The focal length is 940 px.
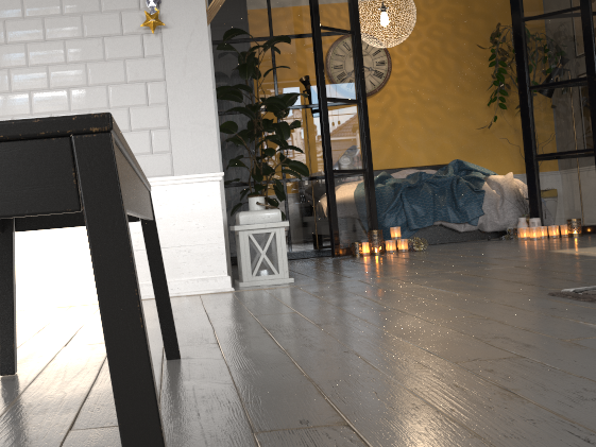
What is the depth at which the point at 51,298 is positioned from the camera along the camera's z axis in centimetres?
455

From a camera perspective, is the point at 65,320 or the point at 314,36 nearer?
the point at 65,320

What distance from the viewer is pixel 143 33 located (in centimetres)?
461

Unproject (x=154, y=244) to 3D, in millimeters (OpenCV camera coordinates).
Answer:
(-365, 54, 2369)

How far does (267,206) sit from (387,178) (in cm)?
374

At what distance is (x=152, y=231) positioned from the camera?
7.76 ft

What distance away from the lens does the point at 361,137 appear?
24.7 ft

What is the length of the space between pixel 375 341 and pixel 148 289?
232cm

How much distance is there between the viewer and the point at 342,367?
211 centimetres

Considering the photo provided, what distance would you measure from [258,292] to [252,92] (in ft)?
9.16

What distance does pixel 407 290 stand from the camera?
3.96 m

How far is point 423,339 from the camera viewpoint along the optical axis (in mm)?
2473

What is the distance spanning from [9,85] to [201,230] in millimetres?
1191

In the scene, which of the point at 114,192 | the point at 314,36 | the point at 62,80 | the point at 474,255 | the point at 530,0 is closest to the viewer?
the point at 114,192

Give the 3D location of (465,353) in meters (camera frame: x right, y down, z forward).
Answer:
(0.38, 0.30, 2.20)

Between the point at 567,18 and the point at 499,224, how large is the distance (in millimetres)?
1758

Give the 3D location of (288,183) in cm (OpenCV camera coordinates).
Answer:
(-8, -32, 754)

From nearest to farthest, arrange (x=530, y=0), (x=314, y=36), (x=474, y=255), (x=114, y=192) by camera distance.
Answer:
(x=114, y=192) → (x=474, y=255) → (x=314, y=36) → (x=530, y=0)

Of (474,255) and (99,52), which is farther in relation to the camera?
(474,255)

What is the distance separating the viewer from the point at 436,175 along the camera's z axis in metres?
8.59

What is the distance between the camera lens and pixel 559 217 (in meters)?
7.67

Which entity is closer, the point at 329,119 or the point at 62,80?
the point at 62,80

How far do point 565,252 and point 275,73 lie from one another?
288 centimetres
